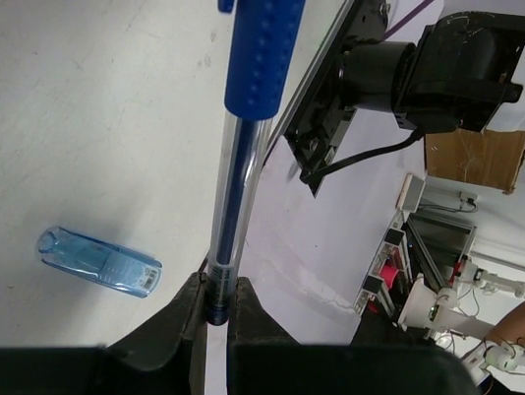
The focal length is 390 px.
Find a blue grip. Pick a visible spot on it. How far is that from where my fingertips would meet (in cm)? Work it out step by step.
Where the fingertips would meet: pixel (221, 283), depth: about 14.9 cm
Blue grip: pixel (265, 24), depth: about 6.6 cm
Forward = object depth - fingertip depth = 6.6 - 14.9 = -8.3 cm
Right of the fingertips: about 1.1 cm
Down from the fingertips: about -5.4 cm
Distance = sqrt(forward^2 + right^2 + down^2) = sqrt((-8.3)^2 + 1.1^2 + (-5.4)^2) = 10.0 cm
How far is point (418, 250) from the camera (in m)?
2.81
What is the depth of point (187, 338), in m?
0.08
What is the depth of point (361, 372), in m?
0.03
